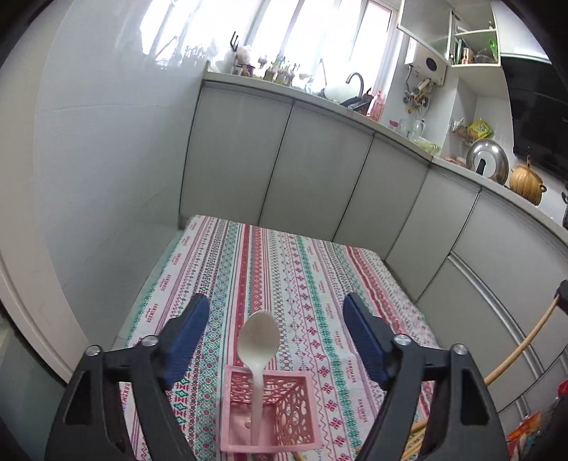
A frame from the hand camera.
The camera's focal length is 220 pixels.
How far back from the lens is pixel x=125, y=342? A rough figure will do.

48 cm

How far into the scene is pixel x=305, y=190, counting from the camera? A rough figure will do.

100 cm

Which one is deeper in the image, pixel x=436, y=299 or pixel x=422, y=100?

pixel x=422, y=100

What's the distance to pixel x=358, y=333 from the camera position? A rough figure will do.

9 cm

